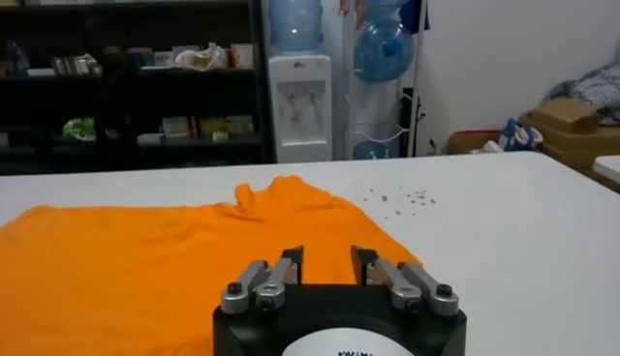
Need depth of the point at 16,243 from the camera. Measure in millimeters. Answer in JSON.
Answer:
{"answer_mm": 406}
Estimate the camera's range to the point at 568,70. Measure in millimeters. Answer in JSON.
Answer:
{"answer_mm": 1939}
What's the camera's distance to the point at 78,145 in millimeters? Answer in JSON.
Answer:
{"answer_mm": 1675}
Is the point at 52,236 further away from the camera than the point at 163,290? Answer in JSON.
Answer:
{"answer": true}
